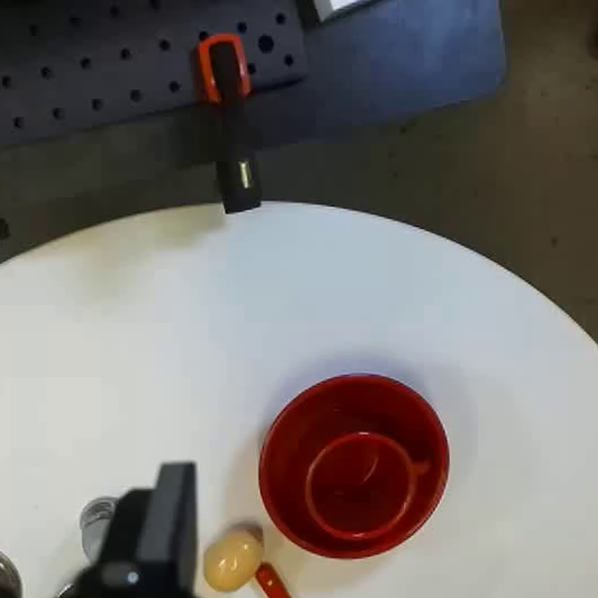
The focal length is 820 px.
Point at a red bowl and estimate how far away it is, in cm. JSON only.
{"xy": [292, 449], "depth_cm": 66.3}
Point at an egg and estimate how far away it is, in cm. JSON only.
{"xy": [232, 560], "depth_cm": 69.3}
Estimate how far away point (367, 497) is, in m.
0.676
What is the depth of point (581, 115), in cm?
143.0
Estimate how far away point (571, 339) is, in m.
0.731
